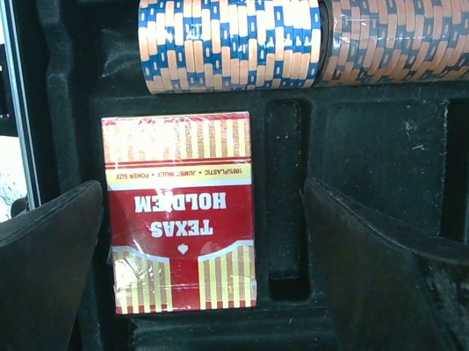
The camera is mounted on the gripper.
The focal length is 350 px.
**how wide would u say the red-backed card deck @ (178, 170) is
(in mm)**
64 millimeters

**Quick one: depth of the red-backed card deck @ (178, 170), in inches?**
6.1 inches

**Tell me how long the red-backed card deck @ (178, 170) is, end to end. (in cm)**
9.0 centimeters

